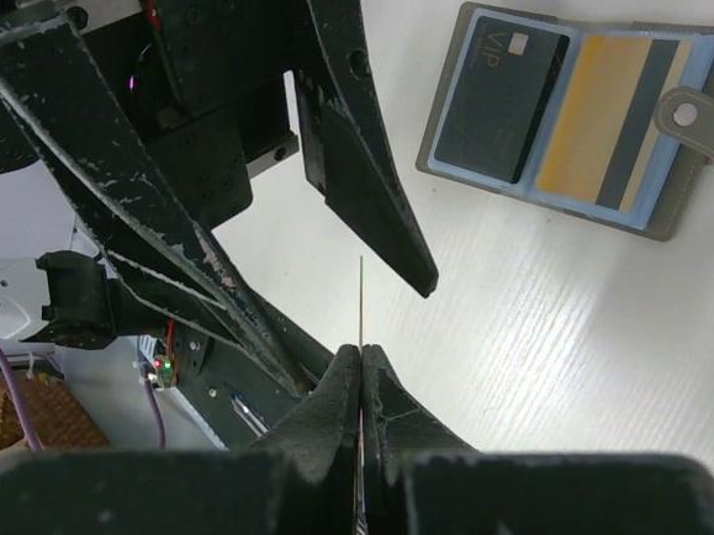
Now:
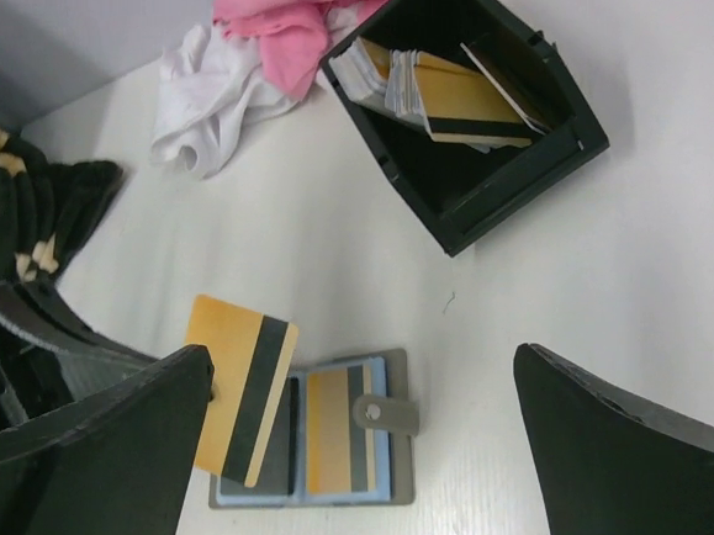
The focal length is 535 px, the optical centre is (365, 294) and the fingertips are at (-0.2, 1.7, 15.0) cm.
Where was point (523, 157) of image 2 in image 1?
out of view
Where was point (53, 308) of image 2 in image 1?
out of view
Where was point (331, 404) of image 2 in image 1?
[605, 88]
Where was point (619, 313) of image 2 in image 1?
out of view
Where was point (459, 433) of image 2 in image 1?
out of view
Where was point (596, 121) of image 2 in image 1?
out of view
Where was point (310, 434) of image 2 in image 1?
[562, 119]
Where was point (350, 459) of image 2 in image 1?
[609, 166]
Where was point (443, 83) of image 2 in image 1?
out of view
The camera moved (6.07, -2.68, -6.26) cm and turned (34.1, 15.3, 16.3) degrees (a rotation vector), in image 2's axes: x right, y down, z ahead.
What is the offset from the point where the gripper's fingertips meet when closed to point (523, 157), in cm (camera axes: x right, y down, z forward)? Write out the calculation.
Match in image 1: out of view, so can't triangulate
Estimated depth ≈ 32.8 cm
Right of the camera = (x - centre x) · depth / focal length = (523 - 365) · 32.8 / 535 = 9.7 cm
Down from the camera = (y - centre y) · depth / focal length = (157 - 294) · 32.8 / 535 = -8.4 cm
From the fingertips = (right, down, depth) - fingertips = (9.7, -8.4, 32.8) - (-0.2, 1.7, 15.0) = (9.9, -10.1, 17.8) cm
Is that point where the fingertips would close? no
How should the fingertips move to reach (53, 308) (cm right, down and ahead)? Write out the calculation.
Match in image 1: out of view, so can't triangulate
Estimated depth ≈ 28.1 cm
Right of the camera ≈ -16.6 cm
Down from the camera ≈ 0.8 cm
From the fingertips = (right, down, depth) - fingertips = (-16.6, 0.8, 28.1) - (-0.2, 1.7, 15.0) = (-16.4, -0.9, 13.1) cm
Is that point where the fingertips would close? no
